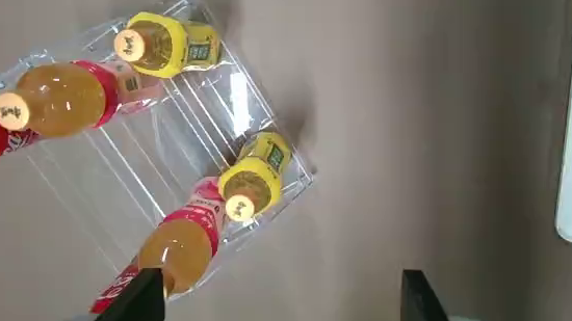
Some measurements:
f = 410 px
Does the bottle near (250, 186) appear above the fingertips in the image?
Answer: yes
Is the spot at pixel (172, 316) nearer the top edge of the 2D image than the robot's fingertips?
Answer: no
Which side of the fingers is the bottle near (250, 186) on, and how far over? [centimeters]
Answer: 5.4 left
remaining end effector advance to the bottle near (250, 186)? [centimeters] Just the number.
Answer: 25.5
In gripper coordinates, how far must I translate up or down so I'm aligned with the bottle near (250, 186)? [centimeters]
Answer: 2.4 down
